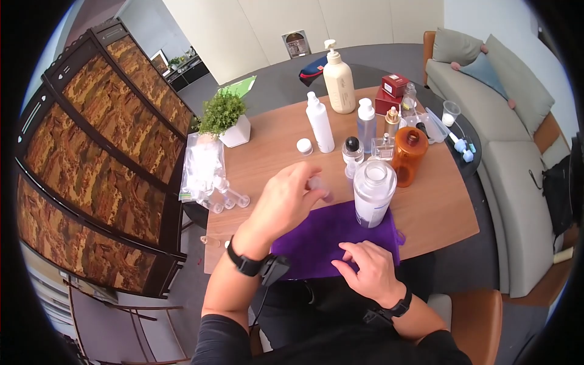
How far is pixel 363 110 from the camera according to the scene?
36.0 centimetres

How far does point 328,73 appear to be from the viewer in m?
0.440

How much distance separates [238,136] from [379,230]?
505mm

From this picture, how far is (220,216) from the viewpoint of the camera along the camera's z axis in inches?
20.21

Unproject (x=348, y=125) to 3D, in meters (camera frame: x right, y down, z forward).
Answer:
(0.152, -0.170, 0.551)

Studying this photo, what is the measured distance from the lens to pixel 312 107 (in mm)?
380

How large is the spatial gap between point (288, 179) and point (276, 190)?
0.075 feet

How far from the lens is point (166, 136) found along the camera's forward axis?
1192 millimetres

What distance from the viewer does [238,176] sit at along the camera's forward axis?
0.564 meters

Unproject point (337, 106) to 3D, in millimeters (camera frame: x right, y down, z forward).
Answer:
(113, -222, 524)

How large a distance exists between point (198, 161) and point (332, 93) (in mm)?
523

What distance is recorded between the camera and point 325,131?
446 millimetres

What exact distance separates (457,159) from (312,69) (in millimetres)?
671

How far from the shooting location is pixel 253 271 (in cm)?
27.2

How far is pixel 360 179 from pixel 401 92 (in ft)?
1.315

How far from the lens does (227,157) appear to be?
24.32 inches

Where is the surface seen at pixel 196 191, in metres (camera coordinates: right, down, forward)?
(-0.274, 0.031, 0.440)
